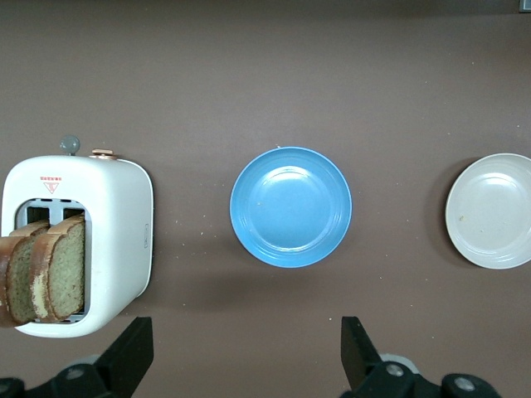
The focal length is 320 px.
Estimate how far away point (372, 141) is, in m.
0.547
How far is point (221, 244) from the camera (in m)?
0.550
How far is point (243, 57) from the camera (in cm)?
52.7
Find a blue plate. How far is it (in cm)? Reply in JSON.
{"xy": [289, 207], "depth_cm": 54.3}
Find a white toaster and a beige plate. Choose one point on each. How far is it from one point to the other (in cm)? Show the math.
White toaster: pixel (116, 207), depth ≈ 39.6 cm
Beige plate: pixel (493, 211), depth ≈ 55.8 cm
Difference across the image ≈ 58.2 cm
Depth difference = 55.8 - 39.6 = 16.2 cm
Total distance = √(difference across the image² + depth difference²) = √(58.2² + 16.2²) = 60.4 cm
